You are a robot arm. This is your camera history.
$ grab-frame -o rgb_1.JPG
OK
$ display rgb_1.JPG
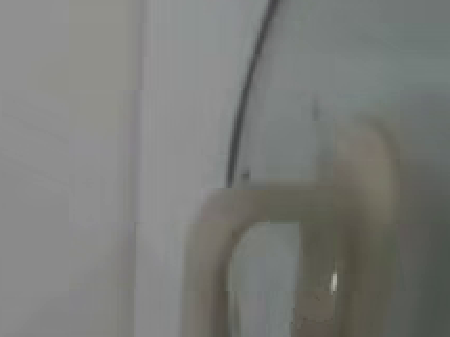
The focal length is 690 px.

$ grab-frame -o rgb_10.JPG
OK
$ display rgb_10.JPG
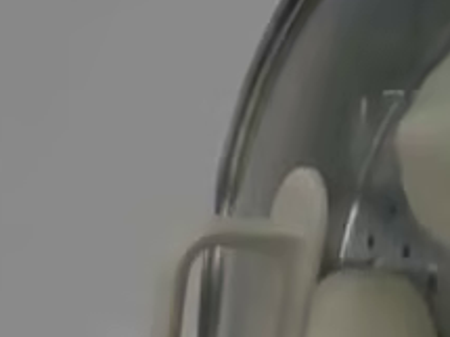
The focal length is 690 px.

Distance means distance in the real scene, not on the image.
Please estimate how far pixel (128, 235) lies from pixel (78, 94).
~5.0 in
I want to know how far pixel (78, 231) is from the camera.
~22.6 in
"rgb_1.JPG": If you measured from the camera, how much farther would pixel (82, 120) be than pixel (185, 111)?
~3.8 in
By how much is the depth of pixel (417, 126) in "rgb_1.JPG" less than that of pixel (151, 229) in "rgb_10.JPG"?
15.6 in
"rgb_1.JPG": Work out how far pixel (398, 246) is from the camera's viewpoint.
~9.3 in
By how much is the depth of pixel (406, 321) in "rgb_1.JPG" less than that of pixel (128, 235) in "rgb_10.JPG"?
14.7 in
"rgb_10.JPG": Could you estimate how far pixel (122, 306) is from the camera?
~23.3 in
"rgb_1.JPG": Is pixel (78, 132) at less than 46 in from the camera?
yep
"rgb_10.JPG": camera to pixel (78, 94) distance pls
~22.1 in
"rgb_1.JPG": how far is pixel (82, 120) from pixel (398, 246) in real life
~11.8 in
